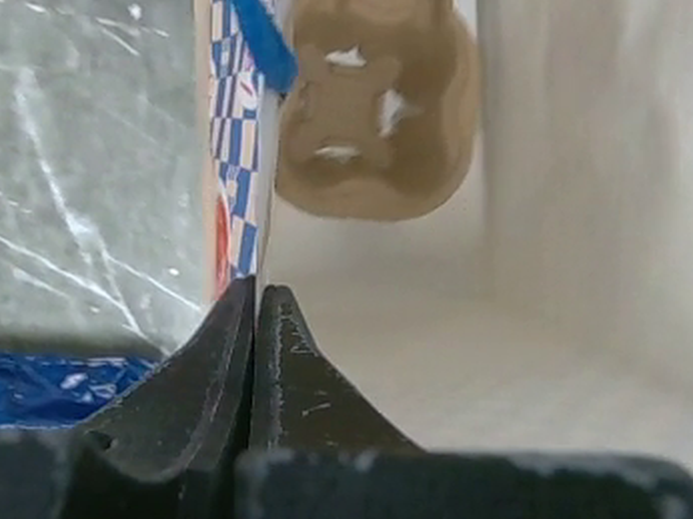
Operator: What's the depth to the point at (397, 107)? Use millimetres.
Robot: 389 millimeters.
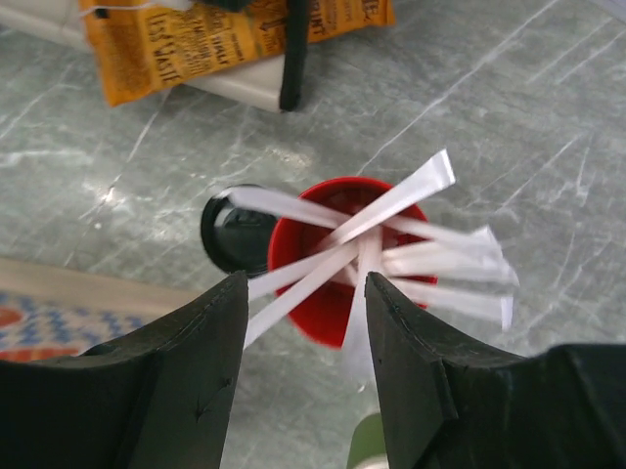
Operator: What's the depth to the point at (515, 31)? Use millimetres.
Robot: 355 millimeters.
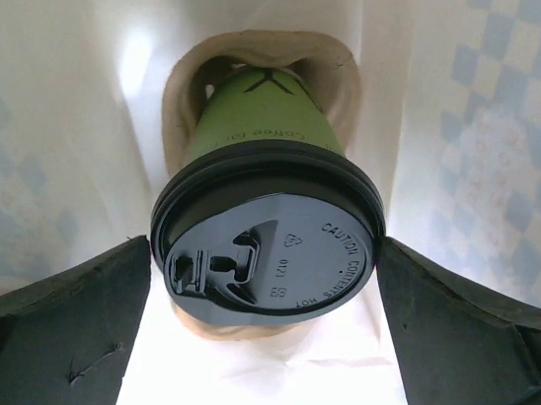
Operator: What's the depth to the point at (256, 231)? Use millimetres.
Robot: 124 millimeters.
